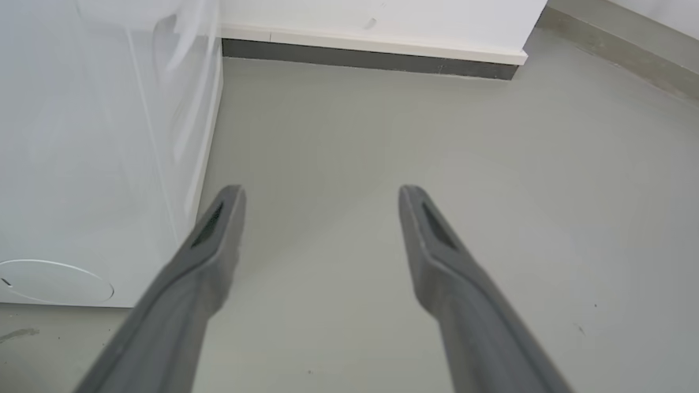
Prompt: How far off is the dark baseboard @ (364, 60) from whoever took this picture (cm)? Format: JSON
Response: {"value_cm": 88.4}

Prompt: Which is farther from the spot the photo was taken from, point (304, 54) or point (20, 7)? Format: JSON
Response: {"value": "point (304, 54)"}

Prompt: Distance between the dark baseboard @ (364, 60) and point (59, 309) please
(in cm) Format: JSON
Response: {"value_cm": 73.9}

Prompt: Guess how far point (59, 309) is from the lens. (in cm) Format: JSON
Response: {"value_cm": 45.2}

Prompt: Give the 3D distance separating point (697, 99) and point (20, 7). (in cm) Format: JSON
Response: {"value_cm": 138.8}

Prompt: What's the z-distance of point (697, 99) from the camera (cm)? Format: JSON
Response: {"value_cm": 104.5}

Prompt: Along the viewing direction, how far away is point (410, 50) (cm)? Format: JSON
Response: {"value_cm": 86.4}

